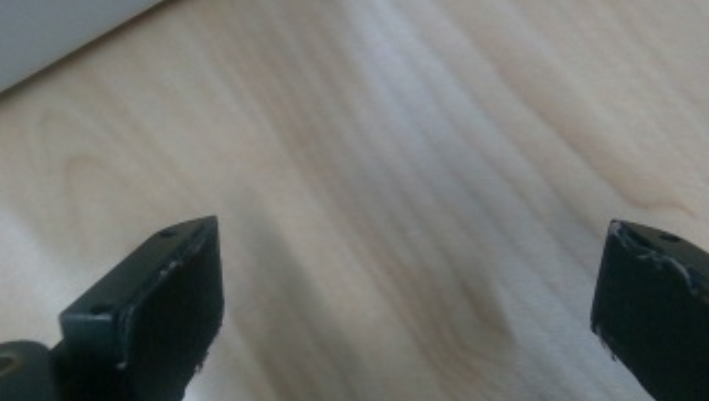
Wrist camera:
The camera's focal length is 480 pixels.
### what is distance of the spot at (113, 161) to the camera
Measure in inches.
5.0

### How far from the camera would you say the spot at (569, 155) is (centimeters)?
13.6

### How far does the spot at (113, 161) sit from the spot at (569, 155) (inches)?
4.9

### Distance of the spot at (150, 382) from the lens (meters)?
0.068

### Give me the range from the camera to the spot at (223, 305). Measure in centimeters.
11.7

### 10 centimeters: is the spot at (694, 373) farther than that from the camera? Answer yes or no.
no

